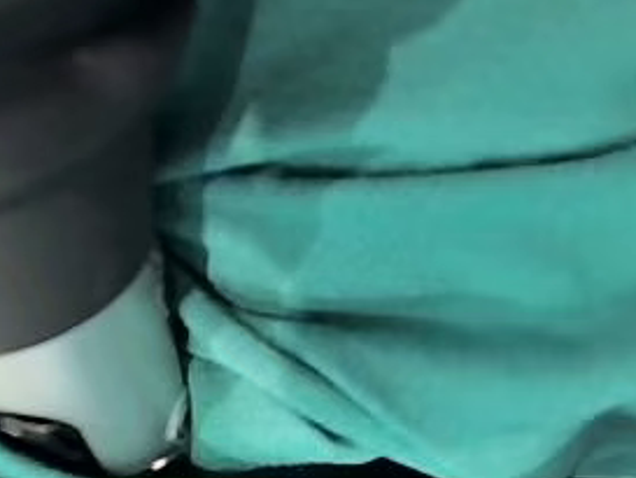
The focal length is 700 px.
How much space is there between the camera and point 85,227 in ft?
0.32

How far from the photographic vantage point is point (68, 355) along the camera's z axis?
10.3 cm

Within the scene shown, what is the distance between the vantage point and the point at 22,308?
100 mm

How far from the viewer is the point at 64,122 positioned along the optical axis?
0.08 m

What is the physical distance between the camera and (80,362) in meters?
0.10
